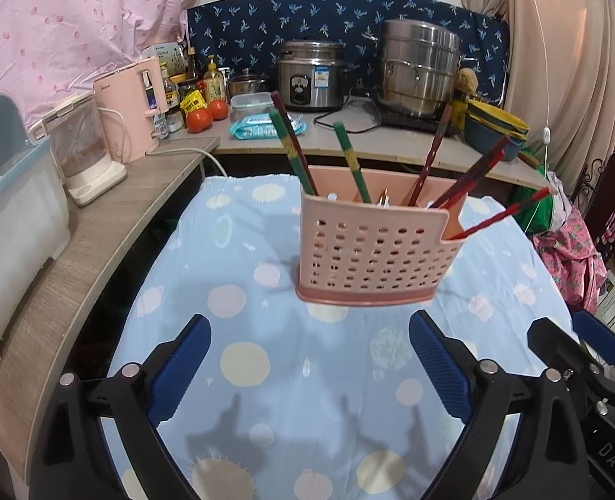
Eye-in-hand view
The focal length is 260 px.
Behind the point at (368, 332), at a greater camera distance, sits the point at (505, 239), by 12.5 cm.
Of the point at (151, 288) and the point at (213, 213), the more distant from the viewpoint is the point at (213, 213).
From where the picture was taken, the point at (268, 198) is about 45.7 cm away.
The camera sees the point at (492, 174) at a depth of 56.5 cm.
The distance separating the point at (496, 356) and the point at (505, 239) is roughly 26.9 cm.
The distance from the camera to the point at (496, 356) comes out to 24.4 cm.
